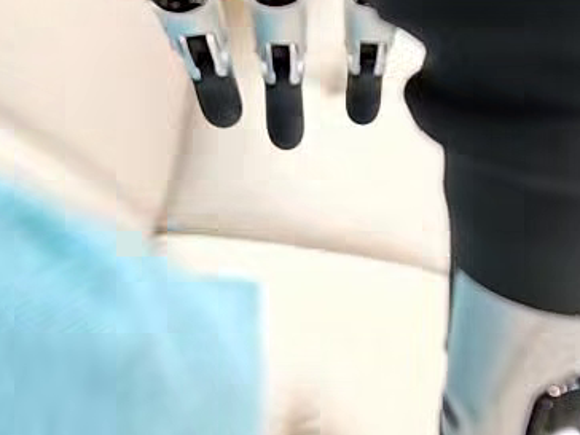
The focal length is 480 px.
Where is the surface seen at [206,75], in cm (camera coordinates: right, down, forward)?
(-2.7, -4.6, 16.0)

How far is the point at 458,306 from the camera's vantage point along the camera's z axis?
0.246 feet

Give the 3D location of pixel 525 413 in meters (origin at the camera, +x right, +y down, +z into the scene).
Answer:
(0.038, 0.032, 0.075)

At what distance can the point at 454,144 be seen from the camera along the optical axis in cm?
6.1

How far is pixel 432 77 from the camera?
61 mm

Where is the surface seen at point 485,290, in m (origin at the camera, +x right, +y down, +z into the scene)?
(0.028, 0.010, 0.067)

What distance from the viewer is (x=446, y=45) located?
0.181 ft

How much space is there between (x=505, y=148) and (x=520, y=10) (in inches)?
0.60

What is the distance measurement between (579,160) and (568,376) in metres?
0.036

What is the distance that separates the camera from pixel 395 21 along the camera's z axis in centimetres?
6.1

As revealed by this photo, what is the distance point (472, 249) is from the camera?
0.218 feet

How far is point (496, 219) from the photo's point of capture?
6.1 cm

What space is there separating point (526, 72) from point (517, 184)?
0.044ft

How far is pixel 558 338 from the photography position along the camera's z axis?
6.5cm

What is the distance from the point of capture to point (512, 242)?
0.199ft
